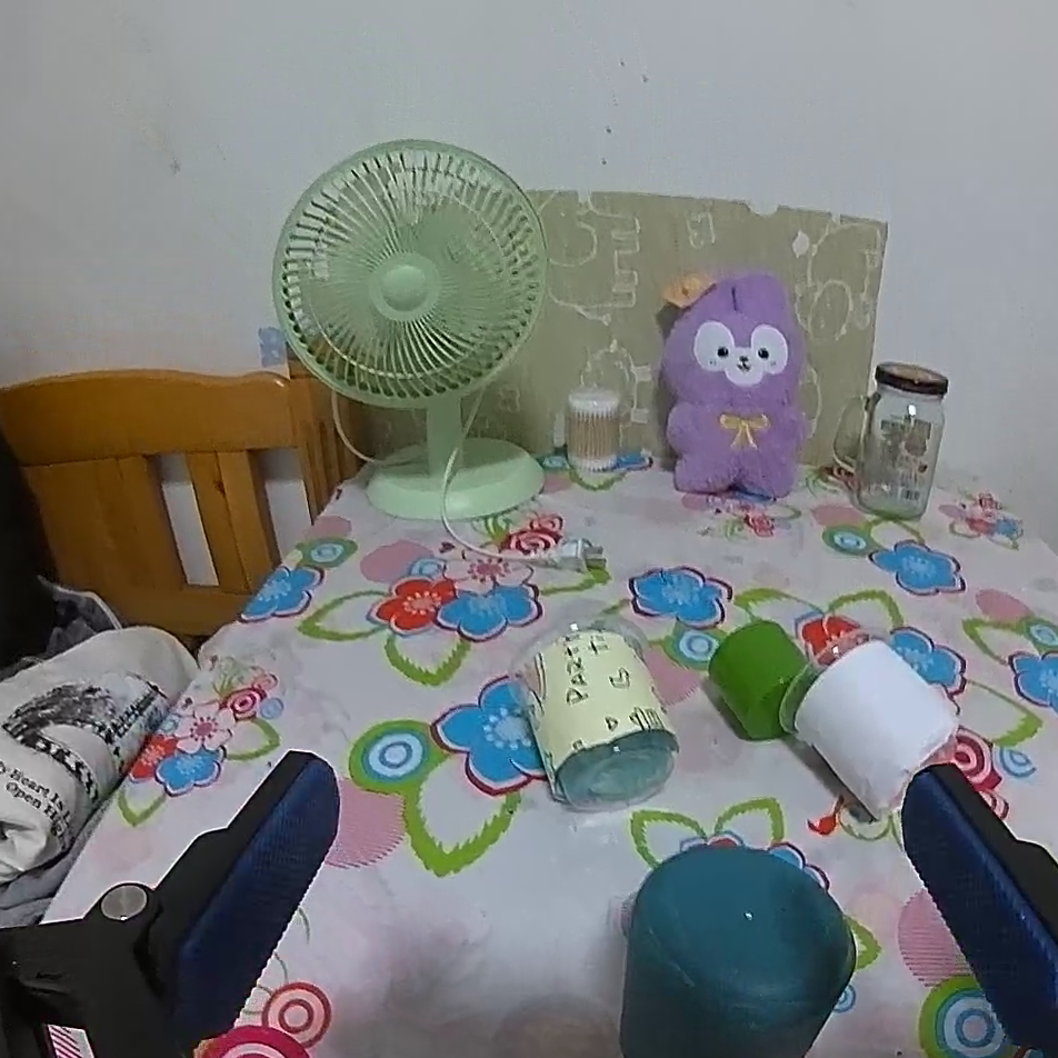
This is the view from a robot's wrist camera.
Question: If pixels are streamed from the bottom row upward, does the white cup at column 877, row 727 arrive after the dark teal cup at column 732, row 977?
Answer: yes

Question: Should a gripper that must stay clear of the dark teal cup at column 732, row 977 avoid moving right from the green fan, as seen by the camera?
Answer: yes

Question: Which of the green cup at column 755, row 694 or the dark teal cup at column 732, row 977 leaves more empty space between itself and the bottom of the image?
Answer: the green cup

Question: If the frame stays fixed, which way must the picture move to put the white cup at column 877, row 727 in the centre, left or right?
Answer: left

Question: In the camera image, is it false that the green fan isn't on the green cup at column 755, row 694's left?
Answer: yes

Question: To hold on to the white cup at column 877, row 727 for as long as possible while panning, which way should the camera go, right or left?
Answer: right

